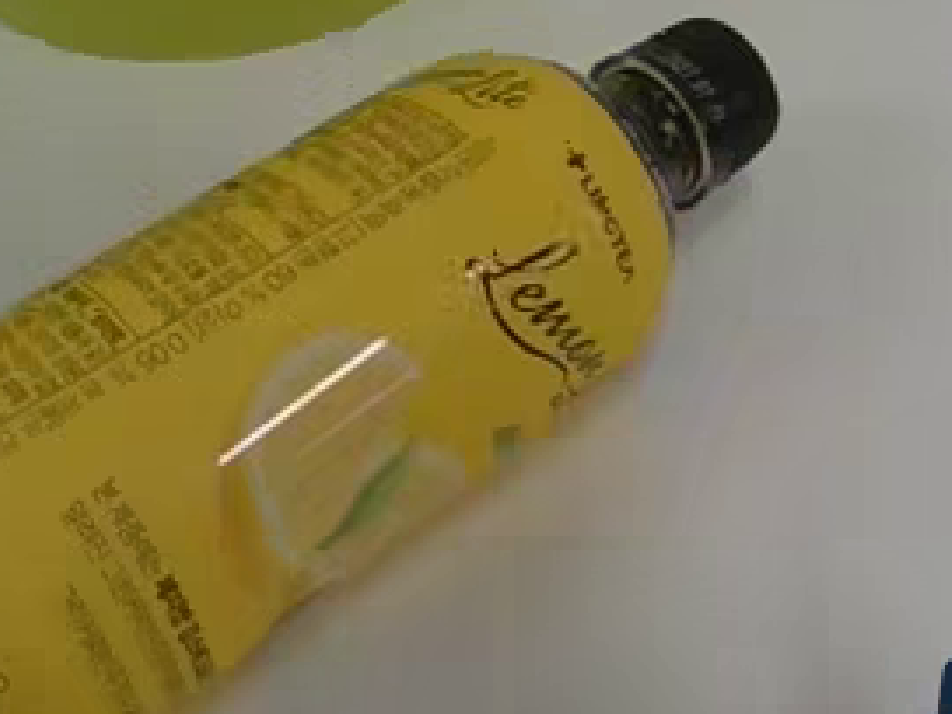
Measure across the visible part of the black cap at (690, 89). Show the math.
Physical size ≈ 2.9 cm
Edges: (654, 35), (742, 166)
Size in pixels = sqrt((742 - 654)^2 + (166 - 35)^2) = 158 px
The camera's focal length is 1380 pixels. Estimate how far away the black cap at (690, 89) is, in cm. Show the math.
Depth = focal length * physical size / size in pixels = 1380 * 2.9 / 158 = 25.3 cm
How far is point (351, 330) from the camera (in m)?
0.198
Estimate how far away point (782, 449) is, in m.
0.251
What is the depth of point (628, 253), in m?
0.220
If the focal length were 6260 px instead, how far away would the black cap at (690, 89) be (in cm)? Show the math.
Depth = focal length * physical size / size in pixels = 6260 * 2.9 / 158 = 114.9 cm
